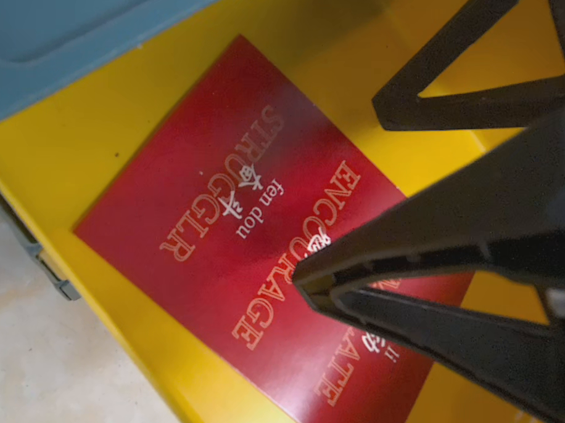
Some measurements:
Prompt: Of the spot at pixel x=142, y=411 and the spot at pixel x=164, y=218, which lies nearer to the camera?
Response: the spot at pixel x=164, y=218

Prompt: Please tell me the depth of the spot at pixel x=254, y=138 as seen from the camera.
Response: around 6 inches

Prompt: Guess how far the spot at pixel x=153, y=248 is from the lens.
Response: around 5 inches

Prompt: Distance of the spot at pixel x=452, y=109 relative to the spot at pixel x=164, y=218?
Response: around 4 inches

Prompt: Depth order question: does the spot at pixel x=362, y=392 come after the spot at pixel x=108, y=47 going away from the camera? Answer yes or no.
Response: yes

